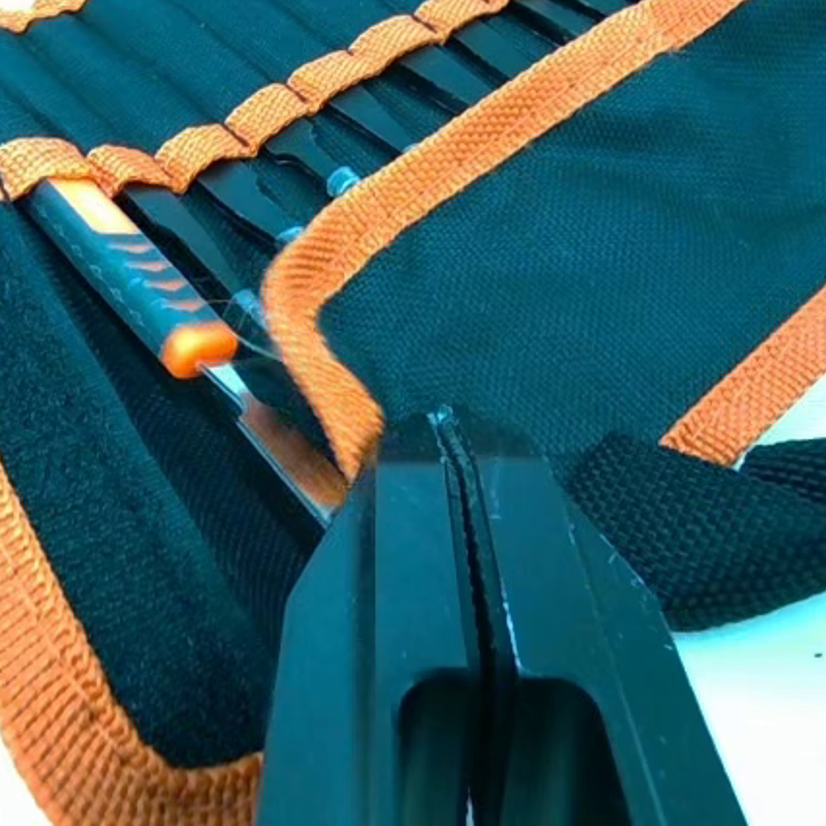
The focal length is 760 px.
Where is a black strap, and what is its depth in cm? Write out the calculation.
Location: (782, 498)
Edge pixels: (774, 446), (775, 611)
Size in the image = sqrt((775 - 774)^2 + (611 - 446)^2) = 165 px
Real size: about 2.1 cm
Depth = focal length * real size / size in the image = 760 * 2.1 / 165 = 9.7 cm
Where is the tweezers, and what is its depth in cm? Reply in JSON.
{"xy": [424, 62], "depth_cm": 14.4}
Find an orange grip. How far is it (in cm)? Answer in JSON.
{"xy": [122, 264], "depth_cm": 11.5}
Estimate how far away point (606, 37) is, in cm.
14.0
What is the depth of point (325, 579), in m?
0.066
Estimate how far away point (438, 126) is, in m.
0.136
